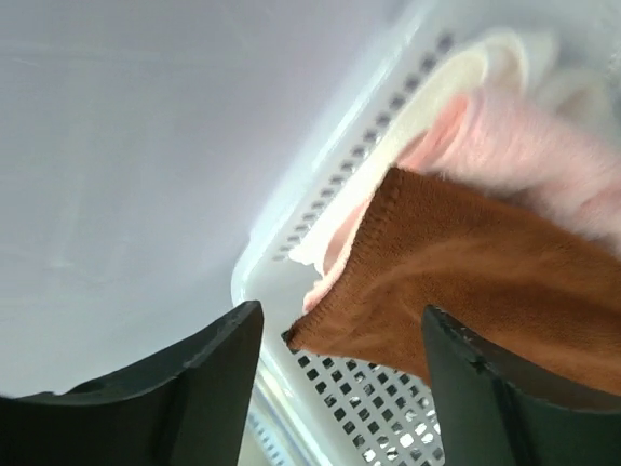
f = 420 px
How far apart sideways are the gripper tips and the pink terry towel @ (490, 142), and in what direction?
From here, 5.7 cm to the right.

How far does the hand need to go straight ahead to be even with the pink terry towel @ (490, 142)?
The pink terry towel @ (490, 142) is 5.9 cm ahead.

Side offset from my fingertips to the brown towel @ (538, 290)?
9.2 cm to the right.

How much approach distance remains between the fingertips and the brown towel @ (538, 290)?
Close to 3.8 cm.

